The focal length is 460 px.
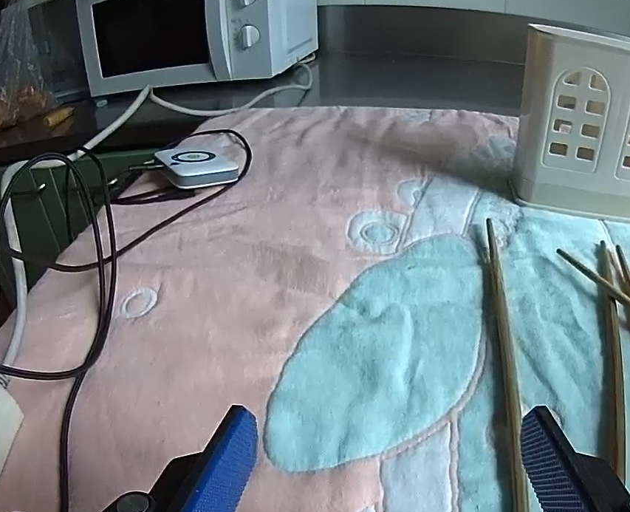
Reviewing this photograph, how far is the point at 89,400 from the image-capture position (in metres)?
0.21

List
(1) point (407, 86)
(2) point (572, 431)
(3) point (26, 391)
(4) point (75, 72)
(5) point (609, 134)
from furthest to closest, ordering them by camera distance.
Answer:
(4) point (75, 72) > (1) point (407, 86) > (5) point (609, 134) > (3) point (26, 391) > (2) point (572, 431)

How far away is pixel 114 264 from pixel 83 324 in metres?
0.05

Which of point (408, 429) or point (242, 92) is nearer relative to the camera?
point (408, 429)

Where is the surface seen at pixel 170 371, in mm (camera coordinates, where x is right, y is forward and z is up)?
(-77, 227, -59)

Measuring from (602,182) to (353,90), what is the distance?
1.549 feet

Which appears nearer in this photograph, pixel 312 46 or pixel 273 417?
pixel 273 417

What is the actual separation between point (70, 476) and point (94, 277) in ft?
0.52

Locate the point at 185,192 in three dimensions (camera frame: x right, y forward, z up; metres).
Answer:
(-0.116, 0.395, 0.057)

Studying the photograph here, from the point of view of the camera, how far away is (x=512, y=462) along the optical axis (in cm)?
16.5

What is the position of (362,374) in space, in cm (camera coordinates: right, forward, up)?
(2.2, 21.6, -5.8)

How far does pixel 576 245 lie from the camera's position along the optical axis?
288 mm

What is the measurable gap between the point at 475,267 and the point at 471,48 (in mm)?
877

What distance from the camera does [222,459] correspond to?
92mm

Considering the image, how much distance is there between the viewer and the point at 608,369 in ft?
0.65

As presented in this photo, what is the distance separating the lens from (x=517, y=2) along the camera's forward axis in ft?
2.86

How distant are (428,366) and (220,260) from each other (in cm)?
15.8

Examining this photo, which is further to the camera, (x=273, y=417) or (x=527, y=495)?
(x=273, y=417)

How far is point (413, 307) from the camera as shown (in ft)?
0.82

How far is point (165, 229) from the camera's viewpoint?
0.35 meters

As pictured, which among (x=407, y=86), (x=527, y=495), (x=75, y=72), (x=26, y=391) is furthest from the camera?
(x=75, y=72)

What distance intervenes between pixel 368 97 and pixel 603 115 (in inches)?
16.78

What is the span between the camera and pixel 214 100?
2.340 ft
